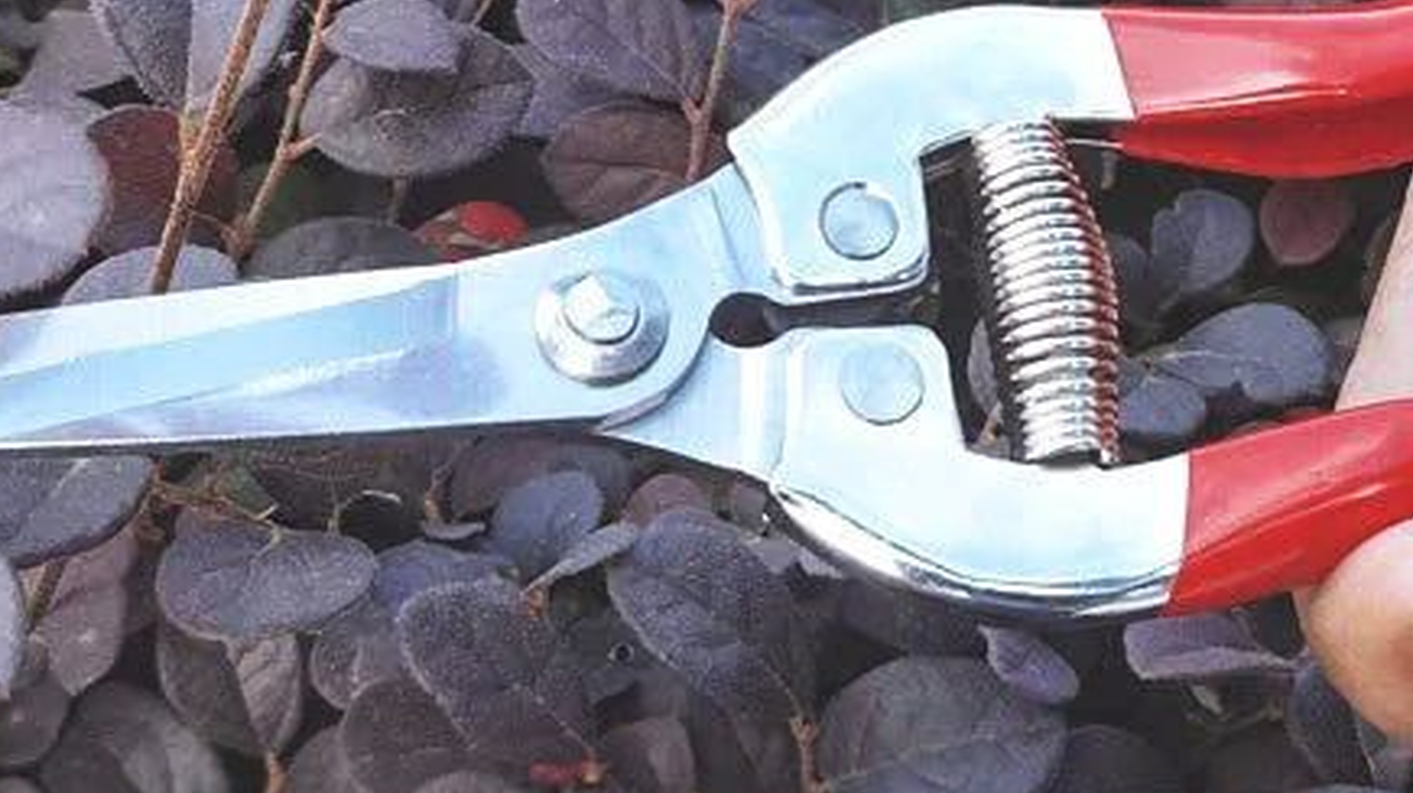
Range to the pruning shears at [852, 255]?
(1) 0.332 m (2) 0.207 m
1
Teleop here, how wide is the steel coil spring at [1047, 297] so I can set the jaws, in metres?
0.010 m
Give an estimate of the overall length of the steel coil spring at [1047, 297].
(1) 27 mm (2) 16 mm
1
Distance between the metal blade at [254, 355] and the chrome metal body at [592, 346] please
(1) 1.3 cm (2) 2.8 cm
2
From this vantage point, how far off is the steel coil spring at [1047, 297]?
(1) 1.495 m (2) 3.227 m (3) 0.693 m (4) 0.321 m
4
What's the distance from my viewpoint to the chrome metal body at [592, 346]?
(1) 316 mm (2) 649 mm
1
